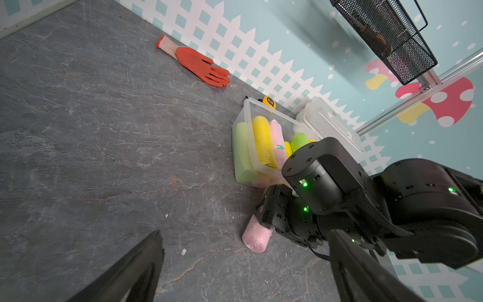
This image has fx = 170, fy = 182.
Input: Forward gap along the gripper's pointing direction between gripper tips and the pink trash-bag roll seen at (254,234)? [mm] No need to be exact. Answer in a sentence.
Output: The approach-axis offset between the TCP and the pink trash-bag roll seen at (254,234) is 140 millimeters.
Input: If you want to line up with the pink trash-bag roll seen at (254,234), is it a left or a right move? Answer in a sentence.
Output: Relative to my fingers, the pink trash-bag roll seen at (254,234) is on my right.
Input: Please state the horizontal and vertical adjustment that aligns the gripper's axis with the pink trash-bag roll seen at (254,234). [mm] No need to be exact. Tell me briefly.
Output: Move 20 millimeters to the right and 178 millimeters down.
